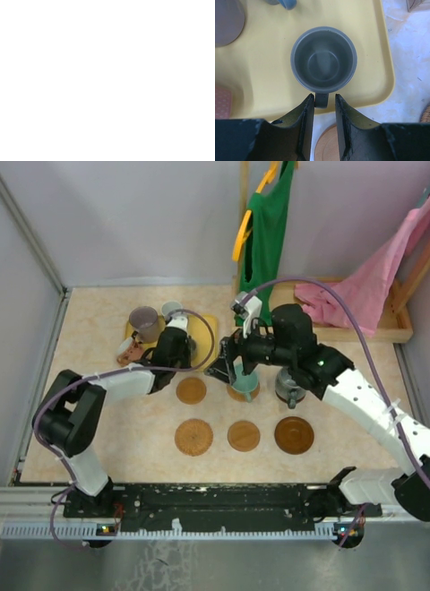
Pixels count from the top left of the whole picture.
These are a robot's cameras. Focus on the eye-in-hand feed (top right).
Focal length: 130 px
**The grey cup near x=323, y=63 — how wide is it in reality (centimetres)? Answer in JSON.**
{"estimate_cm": 6.5}

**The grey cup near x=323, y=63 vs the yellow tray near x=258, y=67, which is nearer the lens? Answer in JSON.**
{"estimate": "grey cup"}

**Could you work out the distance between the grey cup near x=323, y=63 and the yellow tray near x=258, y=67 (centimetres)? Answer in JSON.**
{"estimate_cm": 9.4}

